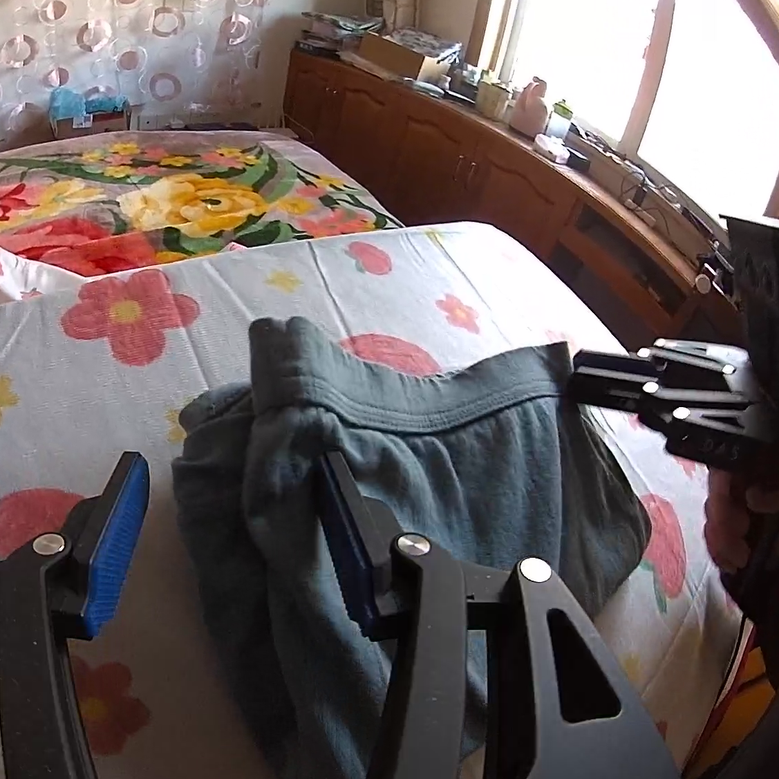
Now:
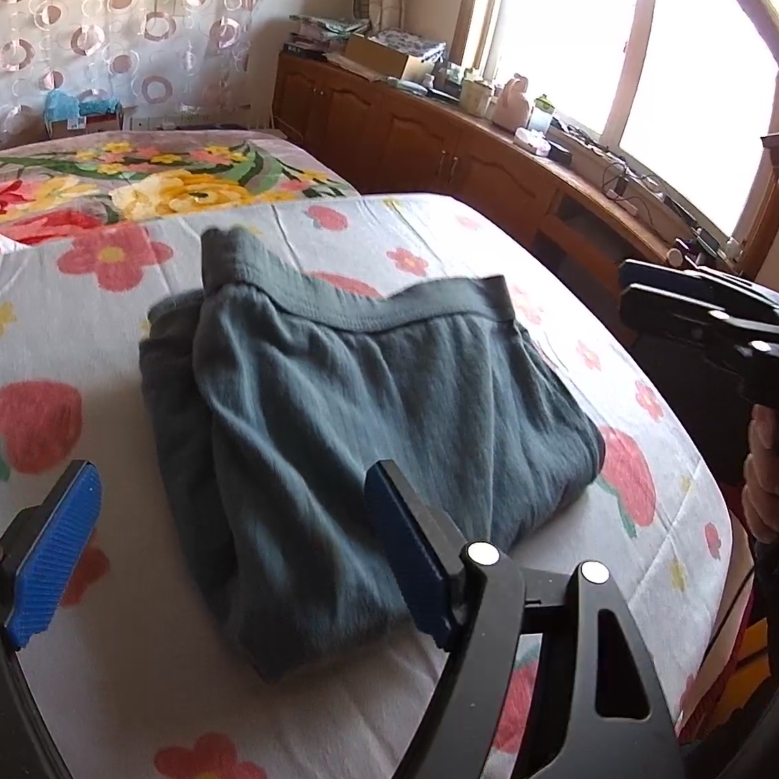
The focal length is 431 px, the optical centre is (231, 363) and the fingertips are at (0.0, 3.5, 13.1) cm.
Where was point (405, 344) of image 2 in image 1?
[475, 445]
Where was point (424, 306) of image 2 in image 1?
[492, 393]
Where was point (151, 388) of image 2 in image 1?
[191, 527]
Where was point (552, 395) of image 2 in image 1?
[609, 479]
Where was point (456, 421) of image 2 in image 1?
[525, 537]
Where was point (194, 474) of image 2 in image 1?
[248, 632]
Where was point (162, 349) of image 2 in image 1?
[205, 479]
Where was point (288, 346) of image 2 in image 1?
[357, 468]
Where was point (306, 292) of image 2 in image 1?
[371, 390]
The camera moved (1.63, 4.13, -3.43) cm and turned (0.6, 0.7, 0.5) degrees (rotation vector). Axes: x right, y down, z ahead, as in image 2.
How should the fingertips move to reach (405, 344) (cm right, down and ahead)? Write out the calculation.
Same point in image 1: (475, 445)
Lens distortion: too large to triangulate
Depth by eye ~ 15.9 cm
Right of the camera ~ 6.8 cm
Down from the camera ~ -0.7 cm
From the fingertips = (right, down, depth) - fingertips = (6.8, -0.7, 15.9) - (0.0, 3.5, 13.1) = (6.8, -4.2, 2.8) cm
Between the fingers? no
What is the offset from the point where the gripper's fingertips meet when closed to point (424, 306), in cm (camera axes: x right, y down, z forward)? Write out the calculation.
Same point in image 1: (492, 393)
Lens distortion: too large to triangulate
Depth by eye ~ 17.5 cm
Right of the camera ~ 8.5 cm
Down from the camera ~ -2.5 cm
From the fingertips = (right, down, depth) - fingertips = (8.5, -2.5, 17.5) - (0.0, 3.5, 13.1) = (8.5, -6.0, 4.4) cm
Between the fingers? no
